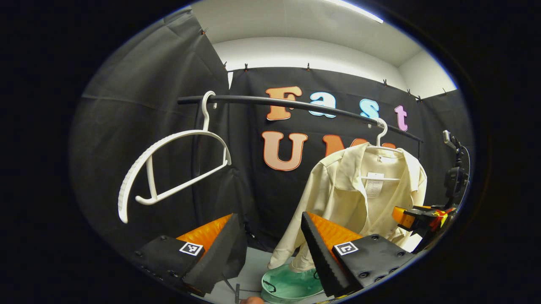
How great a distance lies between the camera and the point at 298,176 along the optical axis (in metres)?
1.023

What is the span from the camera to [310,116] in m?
0.983

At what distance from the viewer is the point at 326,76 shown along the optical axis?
968mm

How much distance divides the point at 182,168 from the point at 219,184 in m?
0.442

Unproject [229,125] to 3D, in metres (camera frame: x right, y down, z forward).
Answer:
(-0.341, -0.268, 1.063)

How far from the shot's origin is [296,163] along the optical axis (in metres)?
1.012

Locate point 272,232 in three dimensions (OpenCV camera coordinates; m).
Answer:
(0.016, 0.900, 1.146)

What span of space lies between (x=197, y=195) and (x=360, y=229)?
44.2 cm

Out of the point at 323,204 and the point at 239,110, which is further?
the point at 239,110

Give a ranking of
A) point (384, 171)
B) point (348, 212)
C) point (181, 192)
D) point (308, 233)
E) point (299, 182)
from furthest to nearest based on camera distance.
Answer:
point (299, 182) → point (181, 192) → point (348, 212) → point (384, 171) → point (308, 233)

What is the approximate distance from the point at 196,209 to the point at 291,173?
2.867 ft

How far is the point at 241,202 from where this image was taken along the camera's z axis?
111.9 cm

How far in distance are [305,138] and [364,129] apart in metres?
0.510

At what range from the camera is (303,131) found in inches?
38.99

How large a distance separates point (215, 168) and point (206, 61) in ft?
2.753

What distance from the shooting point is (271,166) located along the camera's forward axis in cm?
107.1

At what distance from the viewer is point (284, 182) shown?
1058mm

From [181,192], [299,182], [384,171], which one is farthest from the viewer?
[299,182]

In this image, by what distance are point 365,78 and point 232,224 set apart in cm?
154.3

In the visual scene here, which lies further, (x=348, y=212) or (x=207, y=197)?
(x=207, y=197)

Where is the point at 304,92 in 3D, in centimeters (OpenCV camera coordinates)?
(28.3, -58.5, 100.4)

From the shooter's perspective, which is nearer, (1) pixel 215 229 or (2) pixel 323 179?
(1) pixel 215 229

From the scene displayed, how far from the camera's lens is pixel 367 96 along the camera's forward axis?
2.873ft
